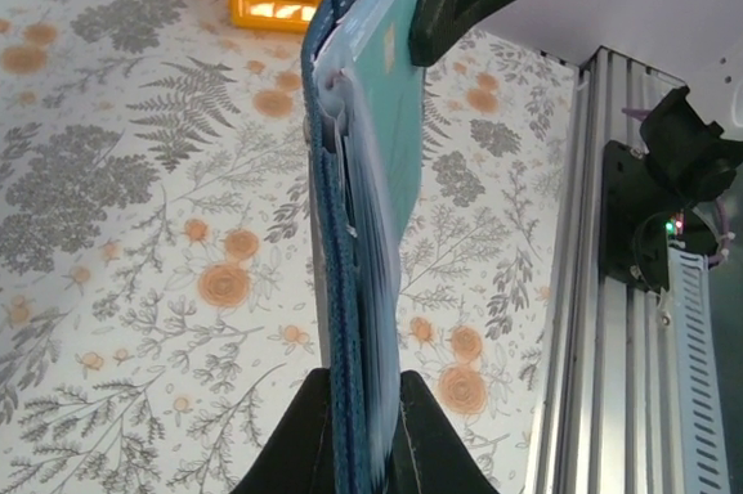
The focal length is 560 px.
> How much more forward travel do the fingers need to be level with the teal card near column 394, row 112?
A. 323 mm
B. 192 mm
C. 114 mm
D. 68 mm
D
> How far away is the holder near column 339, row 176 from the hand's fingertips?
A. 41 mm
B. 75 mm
A
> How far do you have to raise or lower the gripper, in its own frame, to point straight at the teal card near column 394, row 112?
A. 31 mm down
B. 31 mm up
B
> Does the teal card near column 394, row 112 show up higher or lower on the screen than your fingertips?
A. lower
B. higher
B
